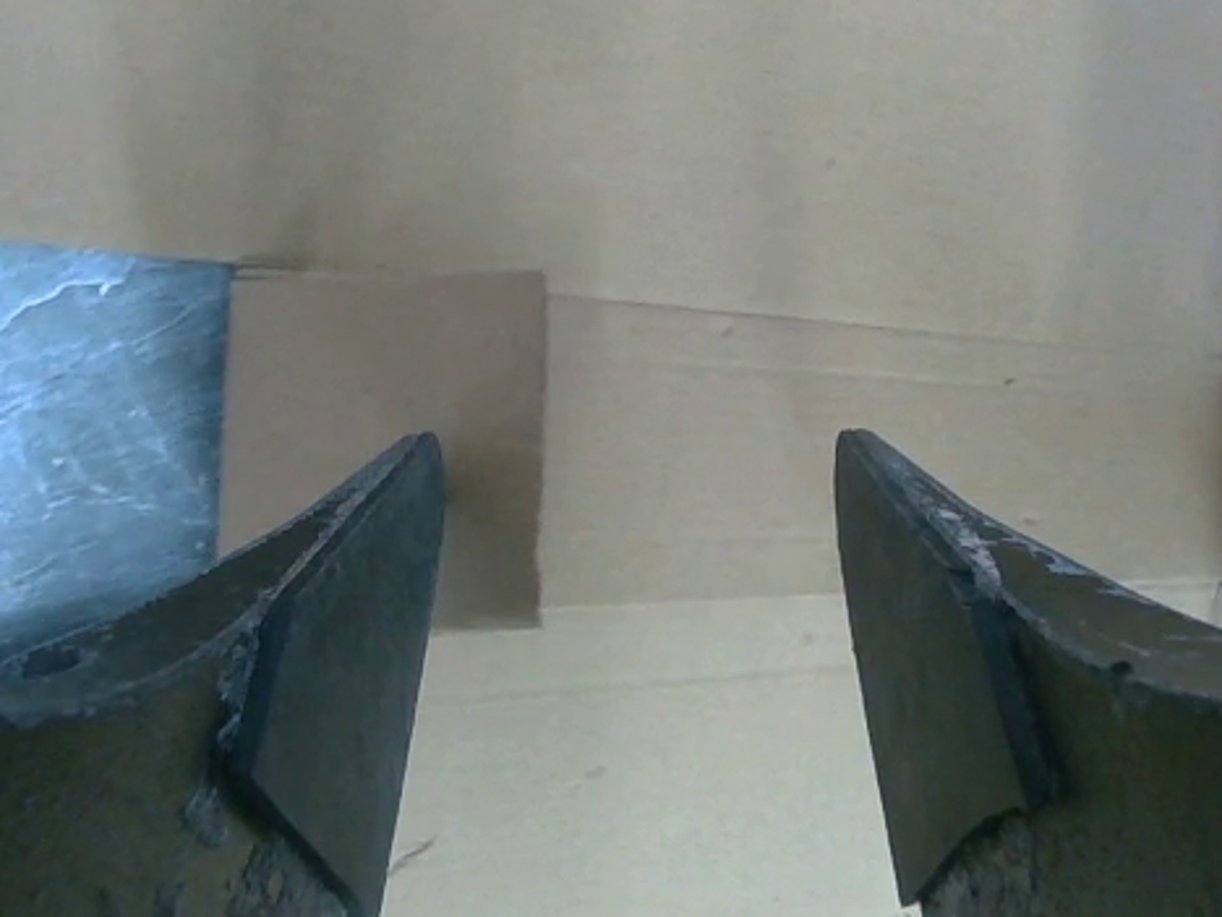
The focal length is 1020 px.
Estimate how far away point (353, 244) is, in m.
0.176
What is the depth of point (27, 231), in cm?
15.6
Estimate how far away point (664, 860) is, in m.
0.224
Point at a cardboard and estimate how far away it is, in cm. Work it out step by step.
Pixel: (345, 364)
Opposite edges: (225, 443), (541, 452)
Span in the image = √((541 - 225)² + (452 - 443)²) = 316 px
Real span ≈ 5.3 cm
Depth = focal length · real span / span in the image = 1020 · 5.3 / 316 = 17.1 cm
